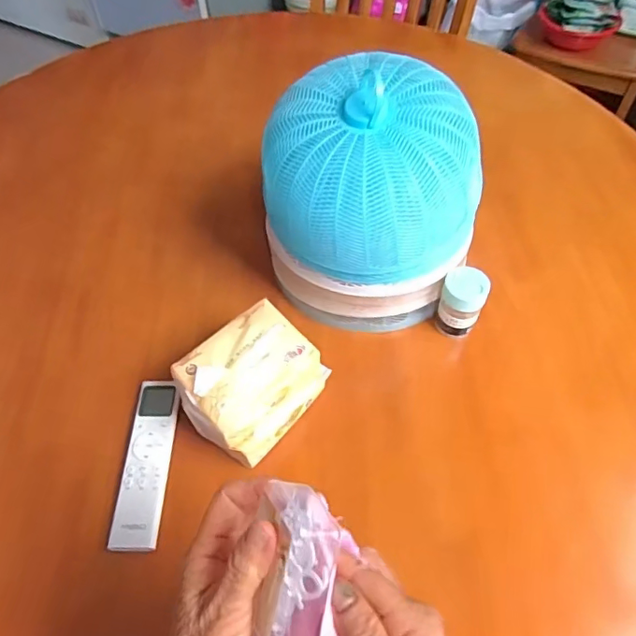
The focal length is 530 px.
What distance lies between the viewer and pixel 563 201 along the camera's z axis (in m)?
0.760

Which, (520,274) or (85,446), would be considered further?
(520,274)

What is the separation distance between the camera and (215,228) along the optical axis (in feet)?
2.416

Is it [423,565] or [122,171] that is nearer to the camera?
[423,565]

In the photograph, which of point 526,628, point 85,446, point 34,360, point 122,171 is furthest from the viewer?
point 122,171

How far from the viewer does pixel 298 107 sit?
0.526m

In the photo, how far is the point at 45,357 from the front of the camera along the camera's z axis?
630mm

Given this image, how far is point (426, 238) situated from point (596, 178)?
0.403 m

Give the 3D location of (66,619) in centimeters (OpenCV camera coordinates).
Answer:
(-22.9, 27.6, 48.5)

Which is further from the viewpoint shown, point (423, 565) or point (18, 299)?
point (18, 299)

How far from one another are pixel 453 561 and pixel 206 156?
0.658 meters

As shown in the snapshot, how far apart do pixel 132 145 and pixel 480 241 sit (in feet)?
1.808

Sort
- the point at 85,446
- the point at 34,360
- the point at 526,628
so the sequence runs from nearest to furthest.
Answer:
1. the point at 526,628
2. the point at 85,446
3. the point at 34,360

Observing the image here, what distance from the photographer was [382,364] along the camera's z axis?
0.610 m

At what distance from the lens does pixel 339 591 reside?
0.271 metres

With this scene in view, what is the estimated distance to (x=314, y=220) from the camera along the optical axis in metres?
0.516

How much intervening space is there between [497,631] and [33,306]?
624mm

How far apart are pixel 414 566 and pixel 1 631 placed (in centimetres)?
38.5

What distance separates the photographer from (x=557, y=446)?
0.560m

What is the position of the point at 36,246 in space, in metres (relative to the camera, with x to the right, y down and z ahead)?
(-0.376, -0.096, 0.712)

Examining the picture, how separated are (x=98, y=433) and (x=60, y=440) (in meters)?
0.043

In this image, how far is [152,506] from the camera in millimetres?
517

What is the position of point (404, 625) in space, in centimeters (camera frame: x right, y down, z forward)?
(4.2, 15.0, 26.0)
